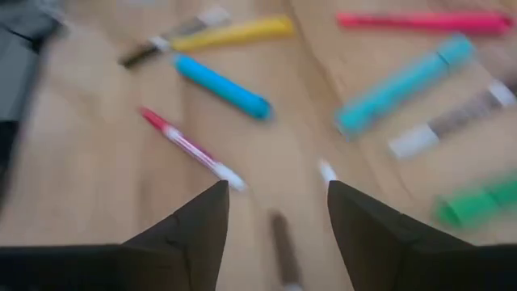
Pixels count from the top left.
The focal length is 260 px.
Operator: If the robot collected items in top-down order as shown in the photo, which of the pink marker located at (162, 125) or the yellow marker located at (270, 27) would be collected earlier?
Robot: the yellow marker
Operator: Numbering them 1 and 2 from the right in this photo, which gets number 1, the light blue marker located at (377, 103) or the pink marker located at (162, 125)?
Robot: the light blue marker
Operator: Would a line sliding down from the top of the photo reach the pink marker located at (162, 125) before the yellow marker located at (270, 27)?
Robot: no
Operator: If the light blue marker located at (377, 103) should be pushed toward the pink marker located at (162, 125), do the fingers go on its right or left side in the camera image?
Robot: right
